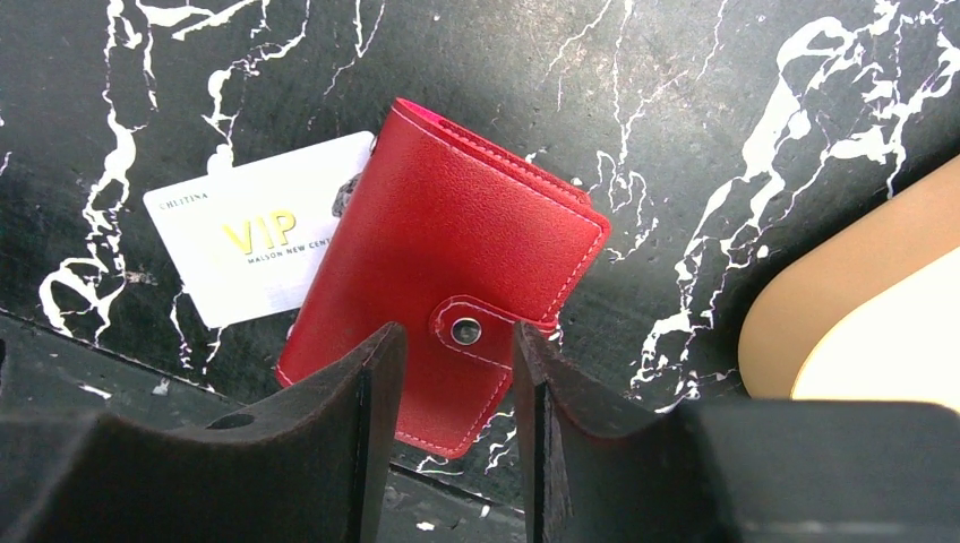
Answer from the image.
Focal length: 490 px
Is the gripper's aim off the red cover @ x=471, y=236 by no more than 46 mm? (Y/N) -> Y
How far forward of the tool tip is the red cover, along the tool axis? In mm, please. Number only. -> 22
